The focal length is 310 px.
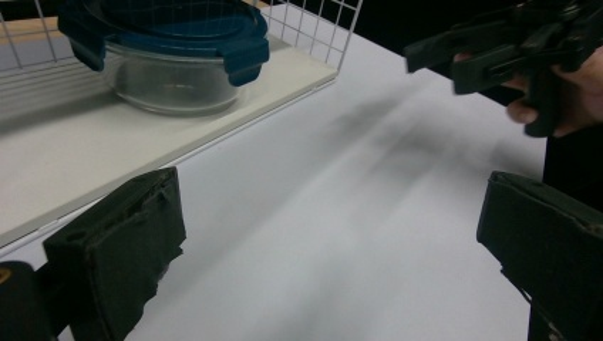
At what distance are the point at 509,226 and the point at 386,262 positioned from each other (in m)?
0.149

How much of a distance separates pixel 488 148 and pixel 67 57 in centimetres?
45.8

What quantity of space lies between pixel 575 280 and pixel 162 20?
272 millimetres

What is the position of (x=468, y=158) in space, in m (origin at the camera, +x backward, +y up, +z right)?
(-0.345, 0.013, 0.190)

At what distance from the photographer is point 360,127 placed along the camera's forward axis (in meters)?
0.340

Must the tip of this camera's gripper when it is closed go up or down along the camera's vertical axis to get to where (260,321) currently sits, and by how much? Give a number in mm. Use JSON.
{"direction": "down", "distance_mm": 78}

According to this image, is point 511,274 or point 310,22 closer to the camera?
point 511,274

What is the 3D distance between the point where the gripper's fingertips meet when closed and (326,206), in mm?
134

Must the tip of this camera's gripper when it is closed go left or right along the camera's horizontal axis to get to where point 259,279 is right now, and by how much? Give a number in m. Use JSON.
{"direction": "left", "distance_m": 0.036}

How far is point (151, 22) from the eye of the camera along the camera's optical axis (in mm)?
228

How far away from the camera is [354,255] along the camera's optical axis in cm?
21.7

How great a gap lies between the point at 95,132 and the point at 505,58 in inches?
11.32

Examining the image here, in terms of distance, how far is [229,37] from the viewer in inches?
9.34

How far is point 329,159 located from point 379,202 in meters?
0.060

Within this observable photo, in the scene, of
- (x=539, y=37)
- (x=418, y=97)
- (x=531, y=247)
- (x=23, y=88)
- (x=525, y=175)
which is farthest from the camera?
(x=418, y=97)

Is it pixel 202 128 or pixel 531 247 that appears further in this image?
pixel 202 128

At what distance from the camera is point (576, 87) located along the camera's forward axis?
0.246 m

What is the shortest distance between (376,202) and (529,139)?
29.7 centimetres

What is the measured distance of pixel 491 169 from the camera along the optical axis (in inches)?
13.37

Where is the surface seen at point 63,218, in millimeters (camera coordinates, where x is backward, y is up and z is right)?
(-183, -29, -142)

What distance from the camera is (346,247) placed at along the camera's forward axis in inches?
8.66

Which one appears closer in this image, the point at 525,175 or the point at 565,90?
the point at 565,90

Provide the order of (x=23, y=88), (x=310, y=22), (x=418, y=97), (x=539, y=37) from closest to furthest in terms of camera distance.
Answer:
(x=539, y=37), (x=23, y=88), (x=418, y=97), (x=310, y=22)

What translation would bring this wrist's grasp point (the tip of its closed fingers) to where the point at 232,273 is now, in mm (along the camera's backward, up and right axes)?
(-75, -56, -52)

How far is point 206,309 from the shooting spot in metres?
0.169

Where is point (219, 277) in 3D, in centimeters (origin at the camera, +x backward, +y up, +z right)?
(-18.3, -6.4, -4.8)

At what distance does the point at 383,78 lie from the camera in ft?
1.476
